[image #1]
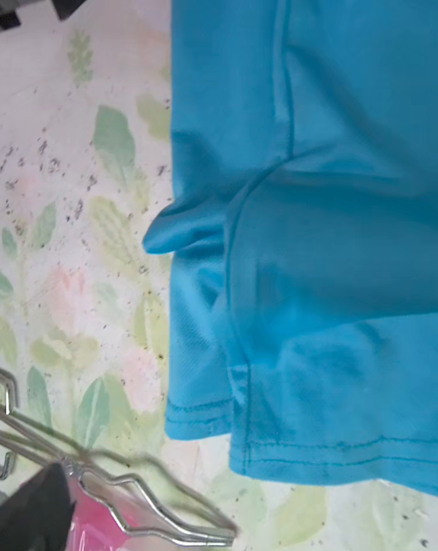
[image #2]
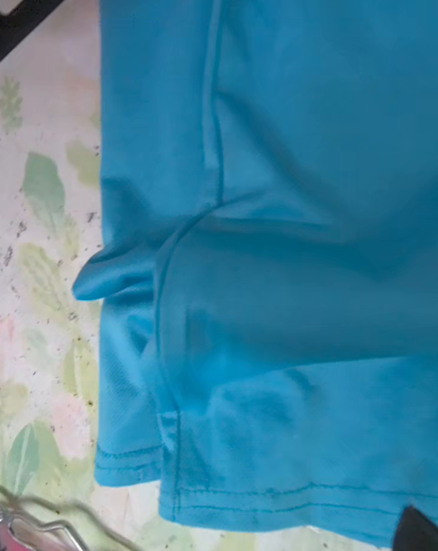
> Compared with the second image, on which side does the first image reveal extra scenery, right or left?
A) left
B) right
A)
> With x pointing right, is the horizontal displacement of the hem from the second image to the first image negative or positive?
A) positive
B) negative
A)
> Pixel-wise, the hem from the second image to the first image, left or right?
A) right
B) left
A)
